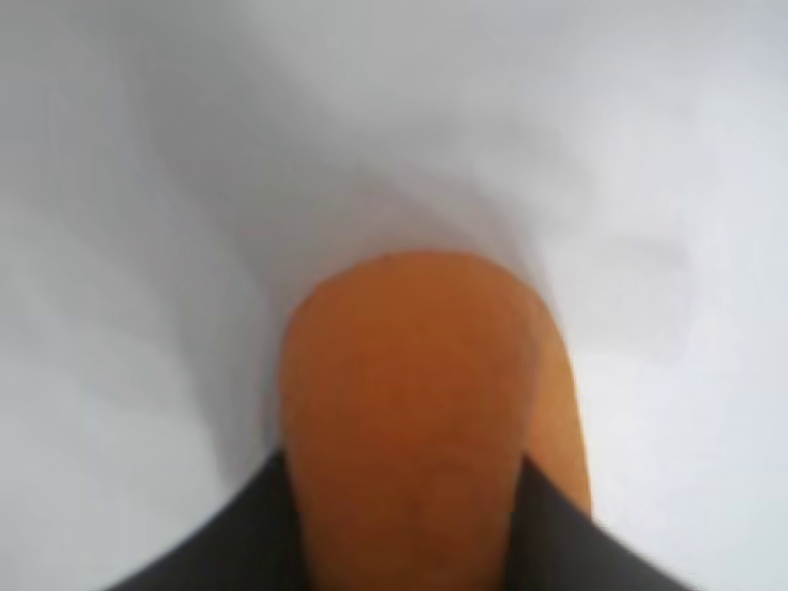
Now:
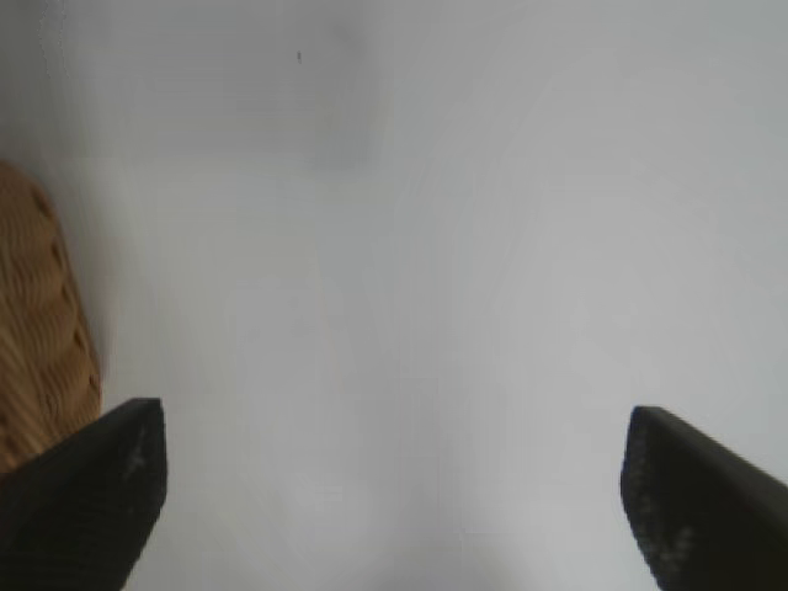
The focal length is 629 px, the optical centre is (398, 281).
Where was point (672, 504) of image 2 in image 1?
on the gripper
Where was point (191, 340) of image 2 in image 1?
out of view
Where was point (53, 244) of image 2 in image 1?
out of view
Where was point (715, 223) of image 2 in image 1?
out of view
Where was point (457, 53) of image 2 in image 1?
out of view
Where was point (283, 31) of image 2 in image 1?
out of view
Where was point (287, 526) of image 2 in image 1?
out of view
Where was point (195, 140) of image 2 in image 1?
out of view
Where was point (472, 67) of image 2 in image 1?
out of view
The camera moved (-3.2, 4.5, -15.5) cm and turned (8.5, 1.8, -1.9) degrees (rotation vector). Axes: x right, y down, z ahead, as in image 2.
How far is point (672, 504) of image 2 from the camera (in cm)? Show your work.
Same point in image 1: it moves with the camera, so can't triangulate
Depth ≈ 10.5 cm
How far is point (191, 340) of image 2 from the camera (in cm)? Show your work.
Same point in image 1: out of view, so can't triangulate
Depth ≈ 29.4 cm
